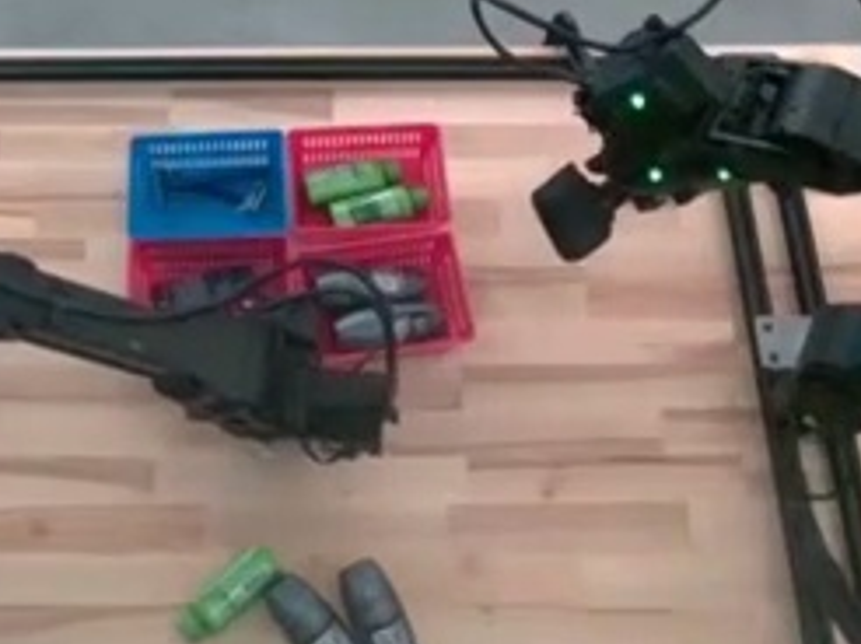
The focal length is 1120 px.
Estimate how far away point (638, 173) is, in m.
0.835
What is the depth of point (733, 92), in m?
0.743
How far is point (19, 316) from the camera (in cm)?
70.5
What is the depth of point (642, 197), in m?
0.852
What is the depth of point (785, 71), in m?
0.748
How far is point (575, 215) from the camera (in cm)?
83.0
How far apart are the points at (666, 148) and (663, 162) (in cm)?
1.1
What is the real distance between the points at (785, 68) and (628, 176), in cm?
14.3
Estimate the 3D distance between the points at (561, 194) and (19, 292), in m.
0.398
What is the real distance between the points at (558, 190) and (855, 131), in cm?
20.6
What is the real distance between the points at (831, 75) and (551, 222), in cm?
21.8
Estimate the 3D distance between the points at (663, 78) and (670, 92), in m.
0.011
